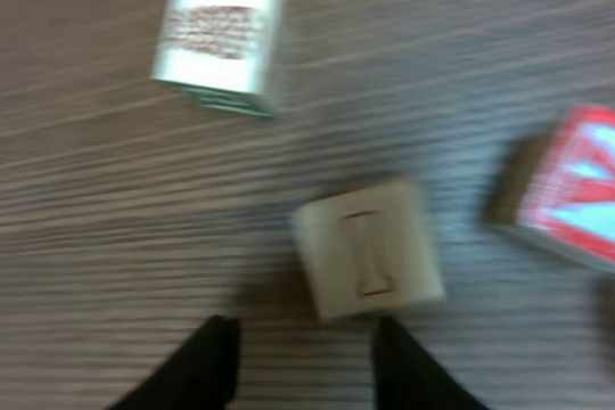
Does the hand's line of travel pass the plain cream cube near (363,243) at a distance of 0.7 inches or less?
No

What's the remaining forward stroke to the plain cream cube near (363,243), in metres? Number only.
0.007

